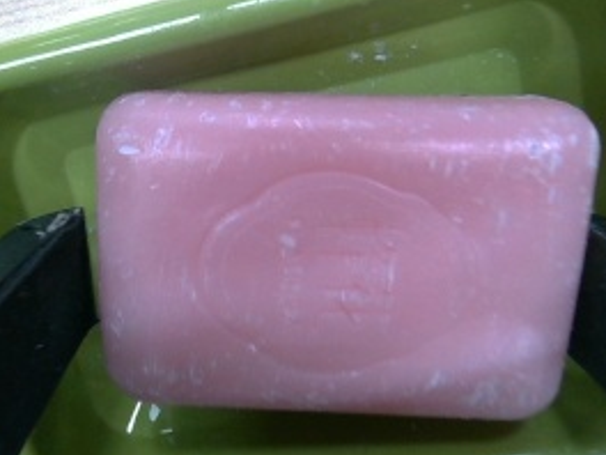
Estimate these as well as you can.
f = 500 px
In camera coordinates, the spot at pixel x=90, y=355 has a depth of 10.8 cm.
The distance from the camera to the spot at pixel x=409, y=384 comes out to 7.6 cm.
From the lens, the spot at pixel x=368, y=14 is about 7.8 cm away.
